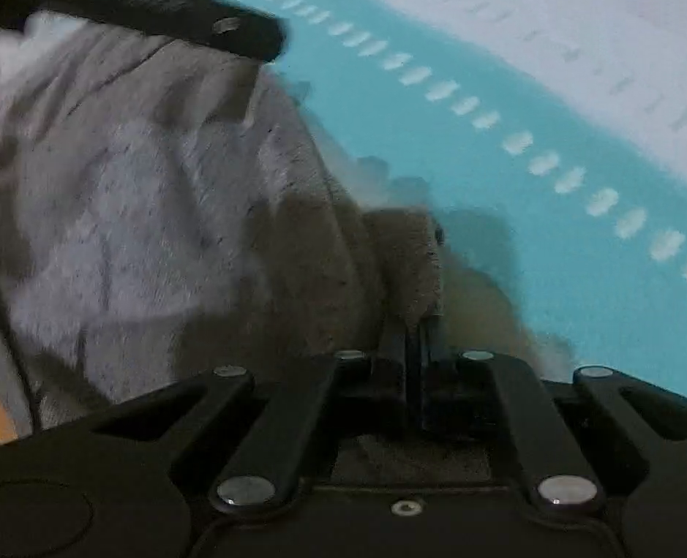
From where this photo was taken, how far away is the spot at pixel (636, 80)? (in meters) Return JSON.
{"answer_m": 0.253}
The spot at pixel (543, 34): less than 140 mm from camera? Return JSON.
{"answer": false}
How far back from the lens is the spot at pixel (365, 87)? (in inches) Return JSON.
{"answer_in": 10.9}
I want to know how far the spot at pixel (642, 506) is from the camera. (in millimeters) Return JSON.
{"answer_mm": 52}
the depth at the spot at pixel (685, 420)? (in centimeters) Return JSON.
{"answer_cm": 7.2}
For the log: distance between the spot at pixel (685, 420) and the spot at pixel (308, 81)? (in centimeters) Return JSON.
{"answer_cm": 26.0}
